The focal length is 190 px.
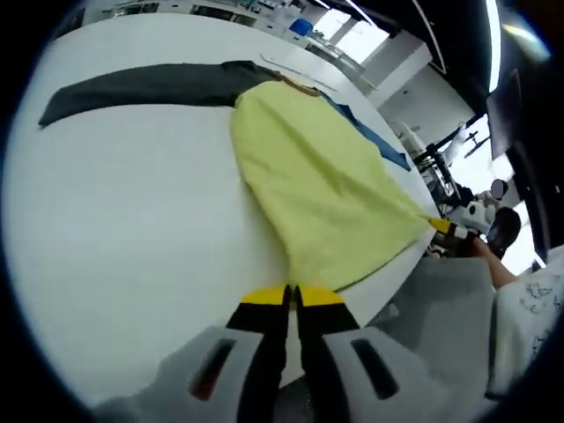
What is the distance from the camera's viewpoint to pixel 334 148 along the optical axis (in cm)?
28.0

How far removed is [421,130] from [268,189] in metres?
5.348

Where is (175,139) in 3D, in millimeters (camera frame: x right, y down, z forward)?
(-111, -65, 147)

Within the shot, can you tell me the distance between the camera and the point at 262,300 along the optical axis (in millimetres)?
92

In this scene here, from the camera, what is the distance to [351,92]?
0.700m

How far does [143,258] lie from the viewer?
3.69 inches

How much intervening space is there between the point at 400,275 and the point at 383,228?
0.087 m

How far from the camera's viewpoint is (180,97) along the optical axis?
16.9 cm

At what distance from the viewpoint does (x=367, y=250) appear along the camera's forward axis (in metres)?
0.207

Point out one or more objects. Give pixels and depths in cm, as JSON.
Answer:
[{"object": "garment", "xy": [316, 189], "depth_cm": 20.9}, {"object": "white table", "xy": [132, 229], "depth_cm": 9.6}]

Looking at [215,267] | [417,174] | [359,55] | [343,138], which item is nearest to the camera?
[215,267]

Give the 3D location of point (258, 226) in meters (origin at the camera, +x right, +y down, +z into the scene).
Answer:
(-0.027, 0.017, 0.157)

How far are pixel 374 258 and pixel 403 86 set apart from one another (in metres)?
5.799

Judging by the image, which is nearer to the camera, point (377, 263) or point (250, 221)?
point (250, 221)

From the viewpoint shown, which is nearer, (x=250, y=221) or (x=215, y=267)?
(x=215, y=267)

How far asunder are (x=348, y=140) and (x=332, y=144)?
0.236 ft

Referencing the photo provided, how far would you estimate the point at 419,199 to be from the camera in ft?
1.646

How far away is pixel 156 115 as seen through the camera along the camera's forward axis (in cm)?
14.4
